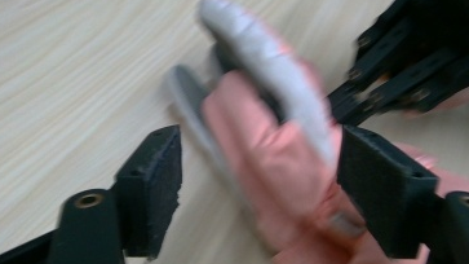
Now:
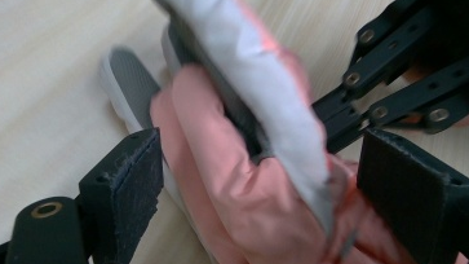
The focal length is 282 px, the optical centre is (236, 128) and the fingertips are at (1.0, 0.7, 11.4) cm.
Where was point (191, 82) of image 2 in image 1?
[232, 81]
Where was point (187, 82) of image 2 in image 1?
[231, 84]
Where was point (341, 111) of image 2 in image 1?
[346, 99]
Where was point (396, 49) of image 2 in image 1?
[386, 49]
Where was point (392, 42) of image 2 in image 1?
[383, 44]
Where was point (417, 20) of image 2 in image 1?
[401, 25]
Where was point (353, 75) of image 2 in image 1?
[356, 71]
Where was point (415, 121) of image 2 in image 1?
[405, 102]
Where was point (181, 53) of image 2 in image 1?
[223, 65]
